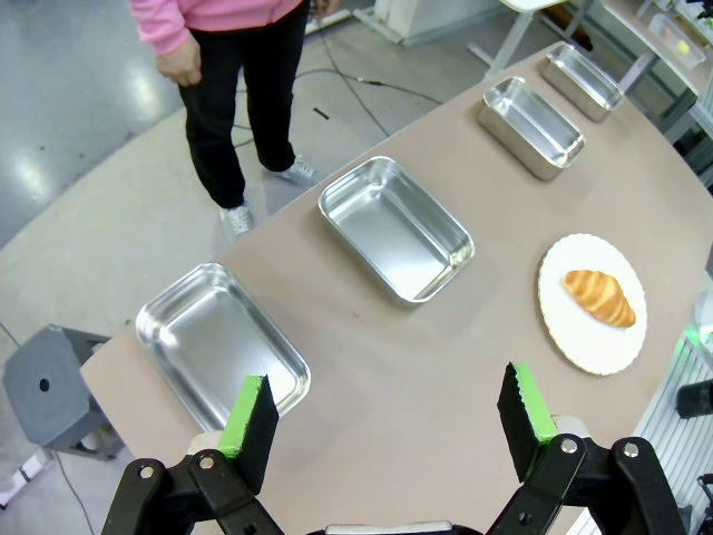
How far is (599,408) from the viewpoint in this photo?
495mm

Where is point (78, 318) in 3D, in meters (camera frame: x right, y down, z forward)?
(-1.077, 0.173, 1.302)

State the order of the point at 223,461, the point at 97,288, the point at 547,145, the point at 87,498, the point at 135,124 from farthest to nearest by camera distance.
the point at 135,124, the point at 97,288, the point at 87,498, the point at 547,145, the point at 223,461

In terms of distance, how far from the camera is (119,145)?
1557mm

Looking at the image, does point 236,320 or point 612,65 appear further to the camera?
point 612,65

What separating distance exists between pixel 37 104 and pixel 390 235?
225.7 centimetres

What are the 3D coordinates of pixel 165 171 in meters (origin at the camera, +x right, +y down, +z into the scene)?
(-0.813, -0.436, 1.553)

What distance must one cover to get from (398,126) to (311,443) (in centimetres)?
161.0

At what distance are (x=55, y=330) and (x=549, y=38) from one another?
10.383 feet

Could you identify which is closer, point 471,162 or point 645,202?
point 471,162

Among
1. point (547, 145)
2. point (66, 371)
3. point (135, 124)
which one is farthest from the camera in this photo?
point (135, 124)

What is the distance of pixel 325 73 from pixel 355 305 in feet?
5.542

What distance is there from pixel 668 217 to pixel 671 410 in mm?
416

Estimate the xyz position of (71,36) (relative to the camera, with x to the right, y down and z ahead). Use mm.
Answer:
(-1810, -1508, 1777)

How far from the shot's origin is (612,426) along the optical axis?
488 millimetres

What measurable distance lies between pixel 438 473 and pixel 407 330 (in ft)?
0.599

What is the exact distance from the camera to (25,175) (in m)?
1.439

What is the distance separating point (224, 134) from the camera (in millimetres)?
1058

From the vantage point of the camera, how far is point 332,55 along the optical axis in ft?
6.168

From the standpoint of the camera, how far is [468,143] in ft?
2.046

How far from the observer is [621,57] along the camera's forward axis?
2.387 meters

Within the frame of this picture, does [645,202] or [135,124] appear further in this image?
[135,124]

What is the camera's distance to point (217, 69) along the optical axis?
81.3cm
